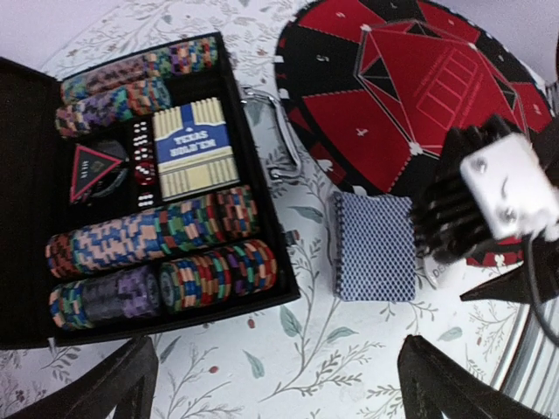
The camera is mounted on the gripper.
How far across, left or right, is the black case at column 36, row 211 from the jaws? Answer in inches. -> 8.6 inches left
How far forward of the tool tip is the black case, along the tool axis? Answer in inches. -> about 4.8 inches
